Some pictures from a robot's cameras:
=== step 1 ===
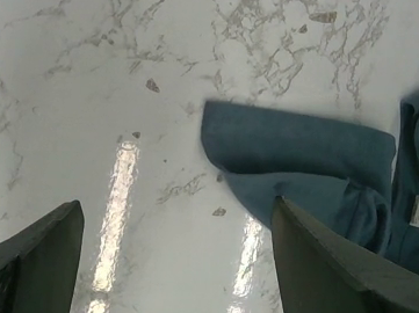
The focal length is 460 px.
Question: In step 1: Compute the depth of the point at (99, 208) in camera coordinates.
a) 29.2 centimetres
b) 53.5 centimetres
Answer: a

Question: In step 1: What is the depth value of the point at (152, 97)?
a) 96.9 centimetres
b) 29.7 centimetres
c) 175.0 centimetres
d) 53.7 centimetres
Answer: b

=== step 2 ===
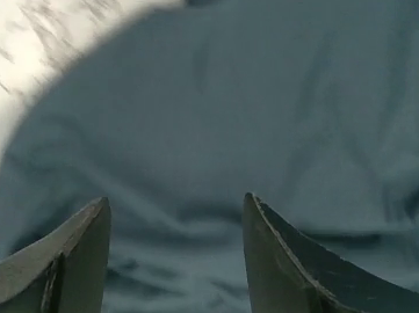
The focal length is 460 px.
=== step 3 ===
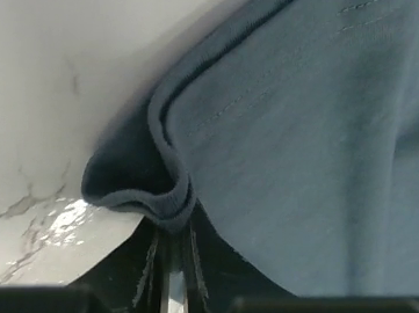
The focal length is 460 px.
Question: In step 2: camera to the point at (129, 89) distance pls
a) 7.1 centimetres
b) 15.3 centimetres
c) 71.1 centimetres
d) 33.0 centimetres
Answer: d

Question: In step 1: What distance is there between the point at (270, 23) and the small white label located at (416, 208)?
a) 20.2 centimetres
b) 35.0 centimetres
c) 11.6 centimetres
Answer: a

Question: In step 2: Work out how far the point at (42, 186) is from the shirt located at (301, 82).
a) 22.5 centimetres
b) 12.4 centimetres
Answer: a

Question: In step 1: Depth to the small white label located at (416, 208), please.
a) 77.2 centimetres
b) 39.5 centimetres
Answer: b

